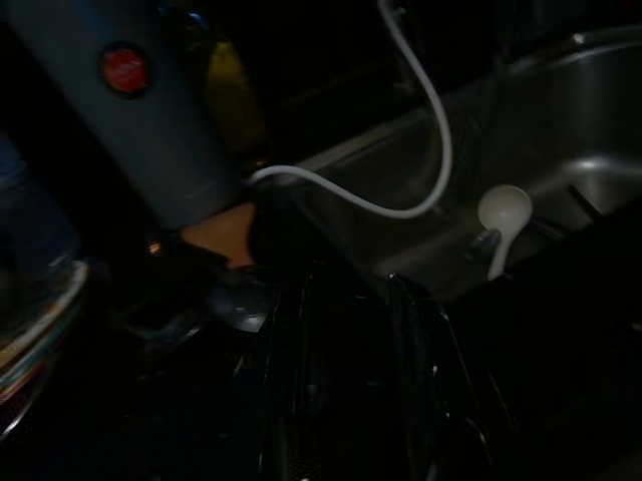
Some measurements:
Let me know the depth of the spot at (127, 450). Answer in cm.
Approx. 18.9 centimeters
distance from camera to the spot at (499, 226)? Answer in cm.
Approx. 60.1 centimeters
Which is closer to where the photo was taken from, the spot at (100, 97) or the spot at (611, 84)?
The spot at (100, 97)
Where along the depth axis is the spot at (510, 230), counting from the camera? Answer in cm.
Approx. 59.1 centimeters
Give the depth of the spot at (609, 51) relative to the camera. Answer in cm.
Approx. 55.4 centimeters
